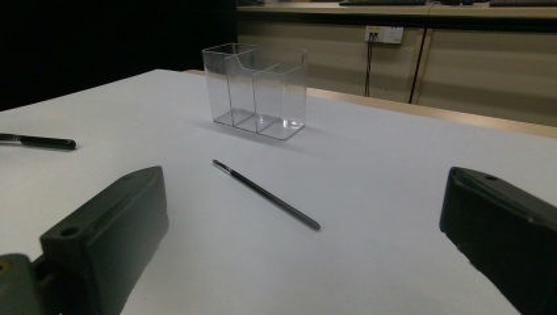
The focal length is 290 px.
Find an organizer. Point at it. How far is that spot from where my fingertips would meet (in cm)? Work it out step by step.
Where the fingertips would meet: pixel (300, 173), depth ≈ 11.2 cm
Organizer: pixel (254, 74), depth ≈ 33.2 cm
Ahead = object depth − fingertip depth = 33.2 − 11.2 = 22.0 cm
Right of the fingertips ≈ -3.6 cm
Down from the fingertips ≈ -10.3 cm
Total distance = √(ahead² + right² + down²) = √(22.0² + (-3.6)² + (-10.3)²) = 24.6 cm
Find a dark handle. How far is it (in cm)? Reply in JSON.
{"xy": [33, 141], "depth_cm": 35.6}
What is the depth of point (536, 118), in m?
1.20
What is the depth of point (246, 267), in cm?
19.9
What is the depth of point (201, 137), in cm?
37.5
